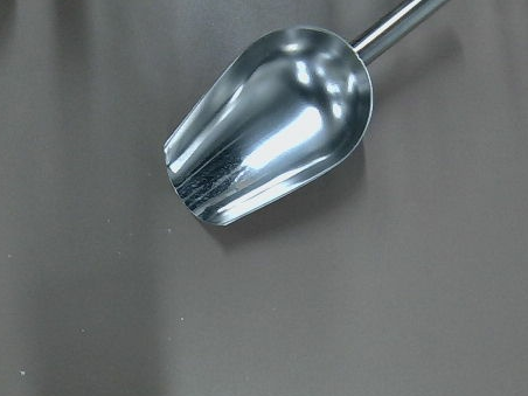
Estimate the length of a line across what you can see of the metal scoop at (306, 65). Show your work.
Physical size ~ 8.8 cm
Edges: (270, 32), (369, 123)
Size in the image = sqrt((369 - 270)**2 + (123 - 32)**2) = 134 px
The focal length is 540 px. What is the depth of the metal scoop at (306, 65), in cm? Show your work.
Distance from the camera = focal length * physical size / size in the image = 540 * 8.8 / 134 = 35.5 cm
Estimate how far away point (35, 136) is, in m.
0.390
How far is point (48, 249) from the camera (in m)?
0.385
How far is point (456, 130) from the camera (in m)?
0.382
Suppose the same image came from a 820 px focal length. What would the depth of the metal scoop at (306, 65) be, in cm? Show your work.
Distance from the camera = focal length * physical size / size in the image = 820 * 8.8 / 134 = 53.9 cm
